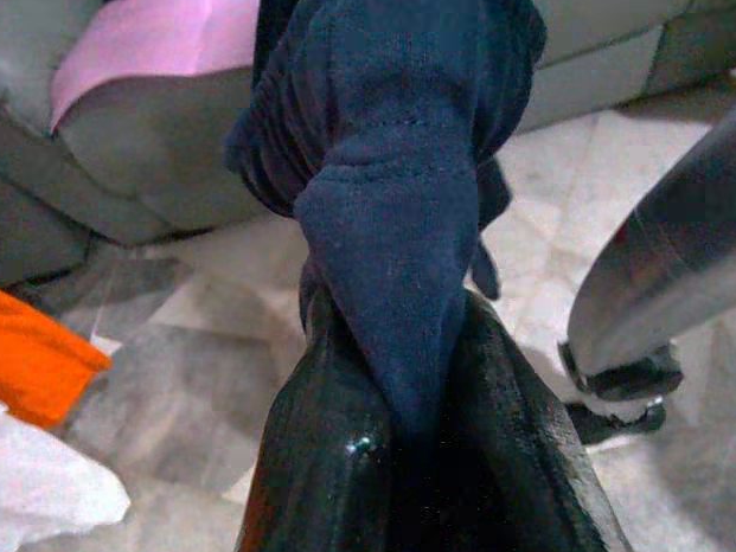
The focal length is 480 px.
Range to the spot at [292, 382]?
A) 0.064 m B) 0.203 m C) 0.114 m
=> A
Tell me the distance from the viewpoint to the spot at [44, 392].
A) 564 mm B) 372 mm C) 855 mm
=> C
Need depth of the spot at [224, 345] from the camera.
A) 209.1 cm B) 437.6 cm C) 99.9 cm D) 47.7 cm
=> C
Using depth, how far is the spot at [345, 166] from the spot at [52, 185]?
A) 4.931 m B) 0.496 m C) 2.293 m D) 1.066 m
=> D
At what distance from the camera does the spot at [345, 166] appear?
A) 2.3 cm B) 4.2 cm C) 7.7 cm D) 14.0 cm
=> C
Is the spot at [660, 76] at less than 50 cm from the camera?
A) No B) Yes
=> A
